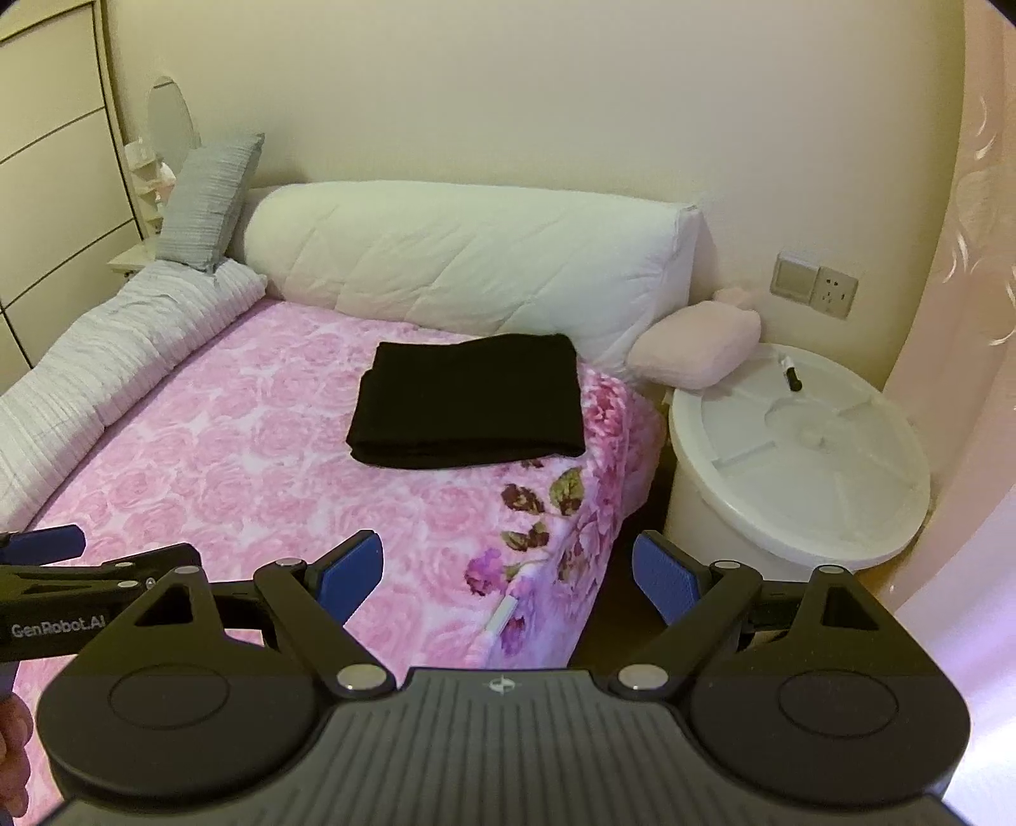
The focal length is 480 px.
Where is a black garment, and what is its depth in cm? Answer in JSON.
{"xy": [492, 399], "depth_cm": 70.3}
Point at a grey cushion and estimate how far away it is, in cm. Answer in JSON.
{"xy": [206, 202], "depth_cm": 97.4}
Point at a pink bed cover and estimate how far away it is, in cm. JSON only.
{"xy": [234, 462], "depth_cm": 72.8}
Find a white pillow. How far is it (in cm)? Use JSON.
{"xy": [125, 345], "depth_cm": 83.4}
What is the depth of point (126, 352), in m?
0.83
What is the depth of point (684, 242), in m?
0.73
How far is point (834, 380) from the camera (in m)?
0.73
